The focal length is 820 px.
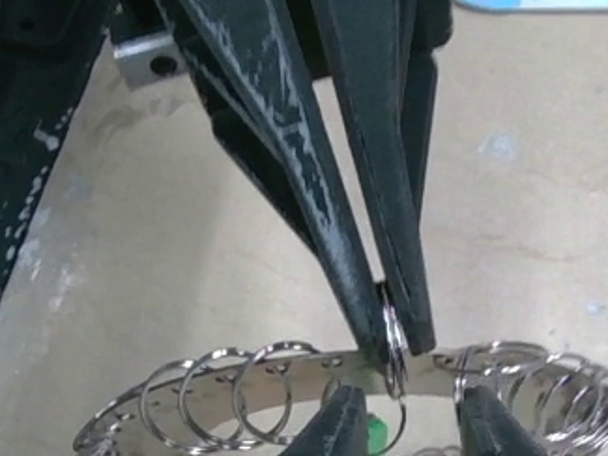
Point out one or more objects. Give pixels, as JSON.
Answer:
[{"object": "keyring", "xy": [232, 391]}]

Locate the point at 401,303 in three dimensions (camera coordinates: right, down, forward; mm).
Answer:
(17, 14, 143)

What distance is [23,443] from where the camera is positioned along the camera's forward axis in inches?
11.31

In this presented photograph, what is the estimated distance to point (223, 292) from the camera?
1.048 feet

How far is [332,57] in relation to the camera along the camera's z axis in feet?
0.46

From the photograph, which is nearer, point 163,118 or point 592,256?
point 592,256

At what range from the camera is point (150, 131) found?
0.36 meters

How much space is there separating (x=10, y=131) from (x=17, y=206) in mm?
35

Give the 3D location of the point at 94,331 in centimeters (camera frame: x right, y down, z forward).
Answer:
(-7.6, 3.9, 30.9)

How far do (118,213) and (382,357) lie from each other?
210 millimetres

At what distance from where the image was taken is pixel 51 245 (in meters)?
0.33

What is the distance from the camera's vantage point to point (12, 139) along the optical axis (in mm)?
349

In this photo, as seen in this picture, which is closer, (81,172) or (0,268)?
(0,268)

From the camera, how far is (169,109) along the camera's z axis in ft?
1.20

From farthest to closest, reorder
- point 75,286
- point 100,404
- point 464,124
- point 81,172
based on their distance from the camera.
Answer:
point 464,124, point 81,172, point 75,286, point 100,404

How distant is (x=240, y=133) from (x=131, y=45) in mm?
33

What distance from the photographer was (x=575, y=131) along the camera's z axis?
1.207 ft

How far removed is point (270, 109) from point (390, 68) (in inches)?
0.83
